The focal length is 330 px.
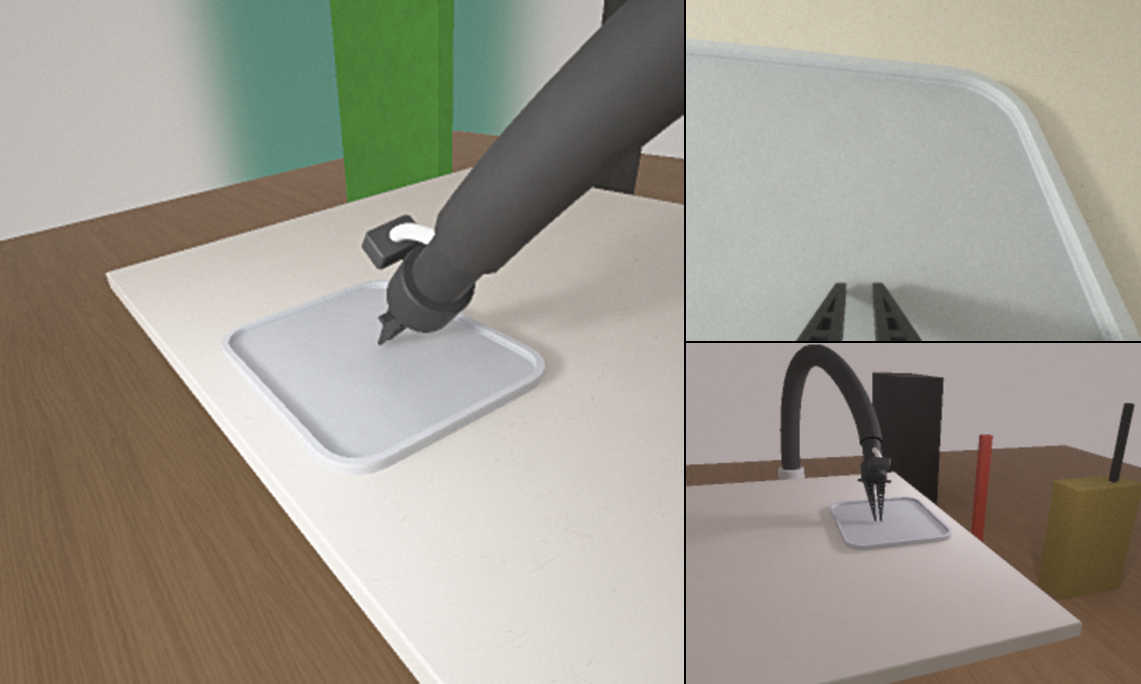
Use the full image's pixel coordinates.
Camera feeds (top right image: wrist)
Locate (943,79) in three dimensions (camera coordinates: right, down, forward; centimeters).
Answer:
(1.8, -6.1, 22.6)

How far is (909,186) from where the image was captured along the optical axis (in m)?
0.169

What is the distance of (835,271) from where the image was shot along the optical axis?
13.2 cm

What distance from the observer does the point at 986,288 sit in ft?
0.481

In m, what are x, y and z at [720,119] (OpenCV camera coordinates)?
(-0.106, -0.027, 0.163)

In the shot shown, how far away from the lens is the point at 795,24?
240 mm

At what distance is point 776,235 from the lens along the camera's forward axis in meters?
0.134

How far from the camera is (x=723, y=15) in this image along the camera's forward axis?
226 millimetres

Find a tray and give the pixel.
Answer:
(742, 228)

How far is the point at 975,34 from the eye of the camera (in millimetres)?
289

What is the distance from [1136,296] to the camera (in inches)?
6.60
